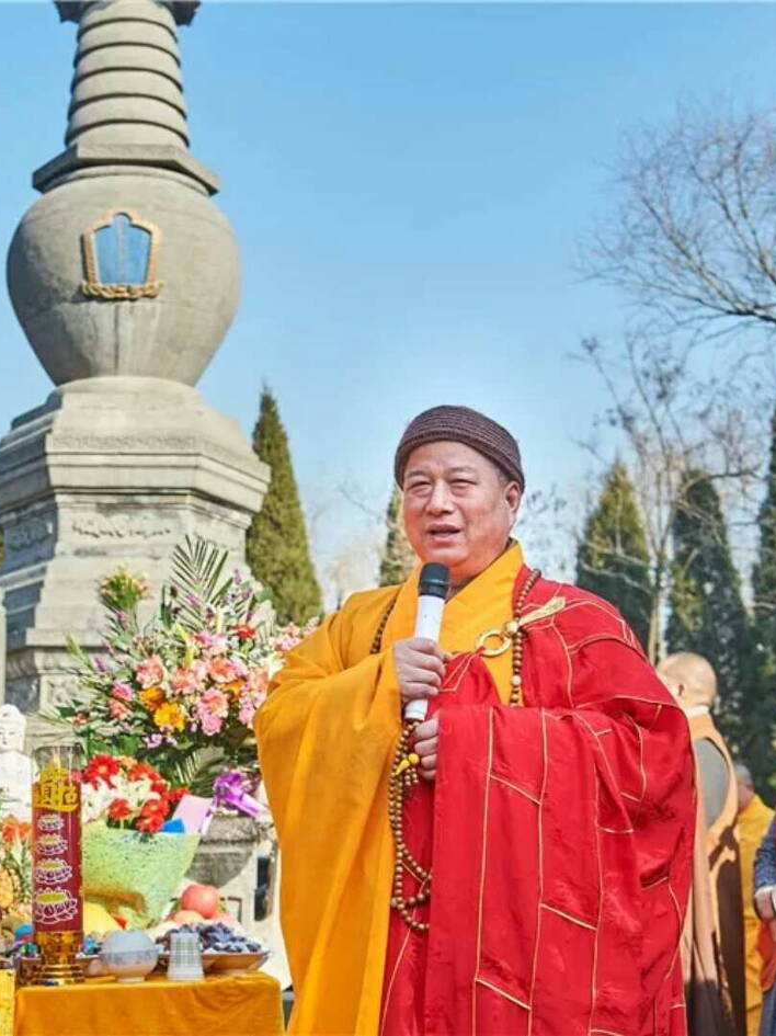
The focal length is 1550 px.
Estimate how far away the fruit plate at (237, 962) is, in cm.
419.5
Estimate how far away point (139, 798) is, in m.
4.965
